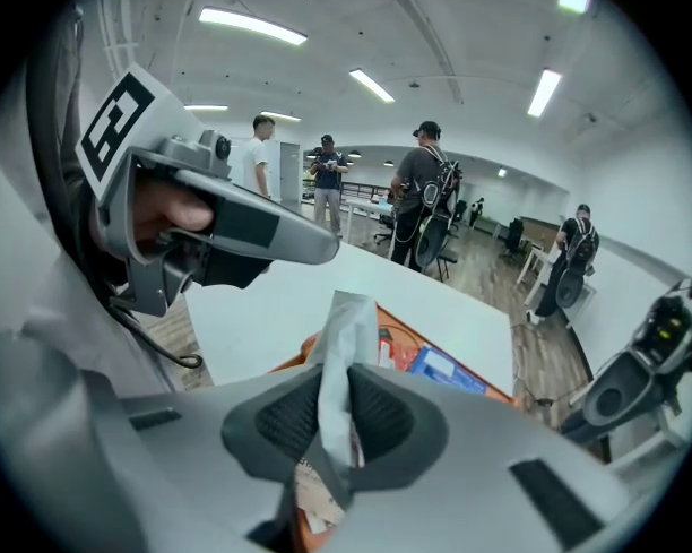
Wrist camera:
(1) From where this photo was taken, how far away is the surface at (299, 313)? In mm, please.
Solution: 329 mm
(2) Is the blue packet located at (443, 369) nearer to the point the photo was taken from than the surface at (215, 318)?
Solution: Yes
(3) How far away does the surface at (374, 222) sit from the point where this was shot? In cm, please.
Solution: 400.0 cm
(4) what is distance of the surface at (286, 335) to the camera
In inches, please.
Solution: 11.0 in
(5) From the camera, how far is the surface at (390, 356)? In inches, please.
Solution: 6.8 in
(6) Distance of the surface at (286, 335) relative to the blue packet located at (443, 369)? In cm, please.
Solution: 24.3 cm
